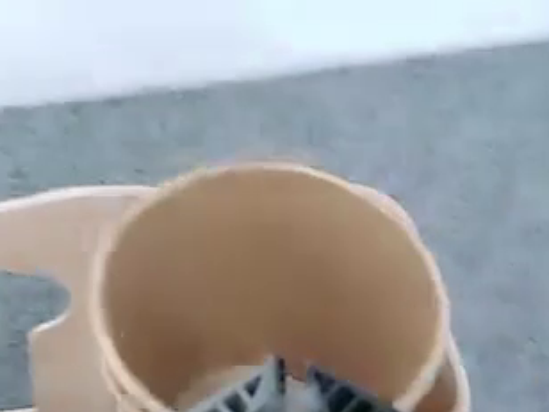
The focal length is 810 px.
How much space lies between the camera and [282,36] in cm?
52.1

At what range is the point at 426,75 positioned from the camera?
512 mm

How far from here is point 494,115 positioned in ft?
1.645

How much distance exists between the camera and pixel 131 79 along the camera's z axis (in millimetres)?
511

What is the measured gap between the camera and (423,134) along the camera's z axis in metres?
0.485

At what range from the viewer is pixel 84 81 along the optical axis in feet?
1.649

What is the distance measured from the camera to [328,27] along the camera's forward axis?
1.727 feet

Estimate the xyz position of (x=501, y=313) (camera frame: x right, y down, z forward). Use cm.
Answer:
(12.1, 5.7, 42.2)

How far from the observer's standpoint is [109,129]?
1.507ft

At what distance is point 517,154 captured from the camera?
487mm

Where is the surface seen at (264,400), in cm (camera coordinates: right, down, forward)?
(-0.1, 2.8, 11.6)

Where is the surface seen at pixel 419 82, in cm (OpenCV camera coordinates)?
(9.1, -7.8, 50.8)
